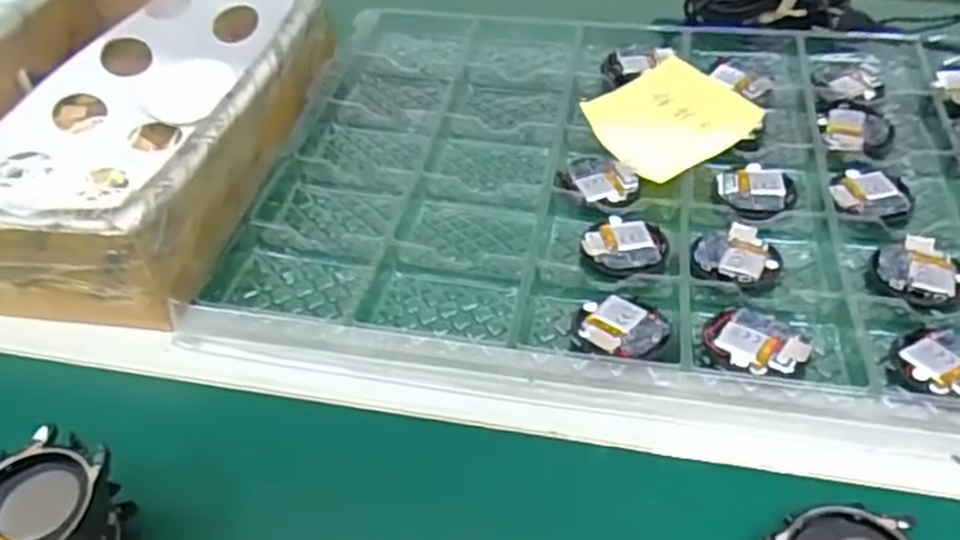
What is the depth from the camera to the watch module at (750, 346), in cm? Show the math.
Edge pixels: (701, 330), (812, 351)
Actual size across the line of sight ~ 4.8 cm
Apparent size = sqrt((812 - 701)**2 + (351 - 330)**2) = 113 px
Focal length ~ 780 px
Distance from the camera = focal length * actual size / apparent size = 780 * 4.8 / 113 = 33.1 cm
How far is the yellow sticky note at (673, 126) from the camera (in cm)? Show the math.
Edge pixels: (579, 103), (765, 114)
Actual size across the line of sight ~ 10.5 cm
Apparent size = sqrt((765 - 579)**2 + (114 - 103)**2) = 186 px
Distance from the camera = focal length * actual size / apparent size = 780 * 10.5 / 186 = 44.0 cm
